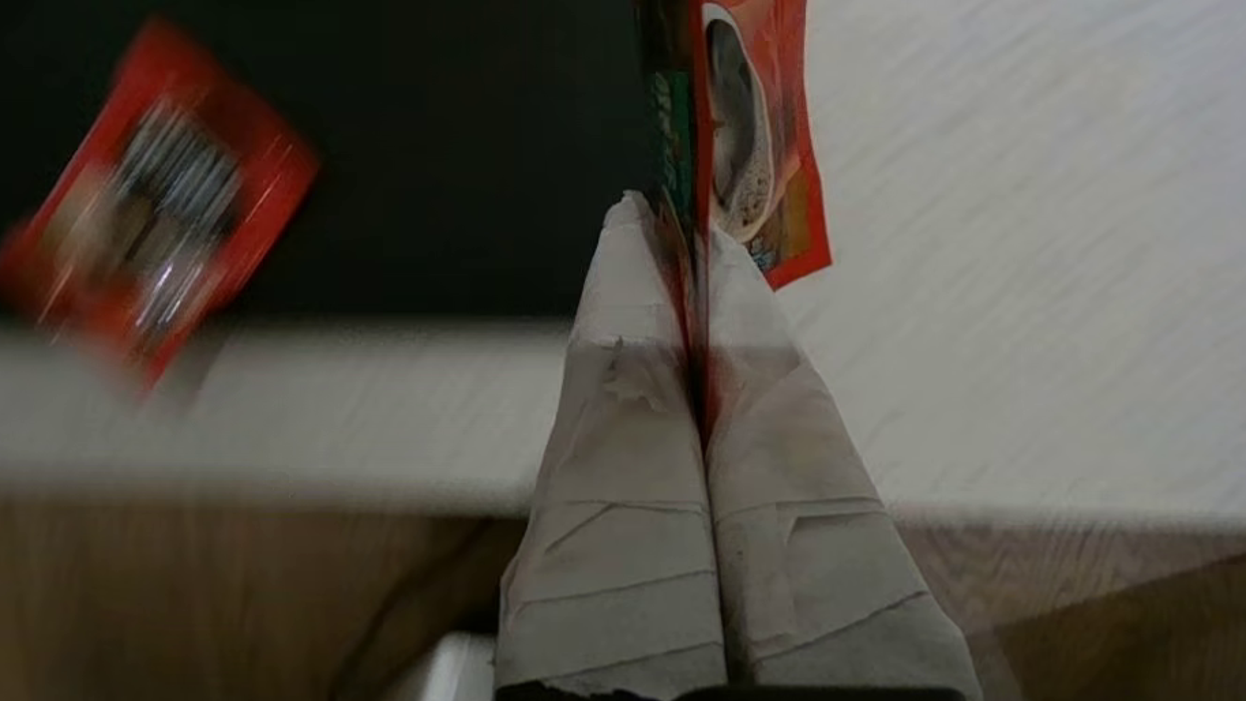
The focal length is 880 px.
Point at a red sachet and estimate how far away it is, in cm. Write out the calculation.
Pixel: (143, 243)
Edges: (80, 333), (240, 85)
Span in pixels = sqrt((240 - 80)^2 + (333 - 85)^2) = 295 px
Real span ≈ 8.3 cm
Distance = focal length * real span / span in pixels = 880 * 8.3 / 295 = 24.8 cm
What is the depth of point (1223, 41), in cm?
19.2
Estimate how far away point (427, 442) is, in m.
0.244
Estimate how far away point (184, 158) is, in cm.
24.0
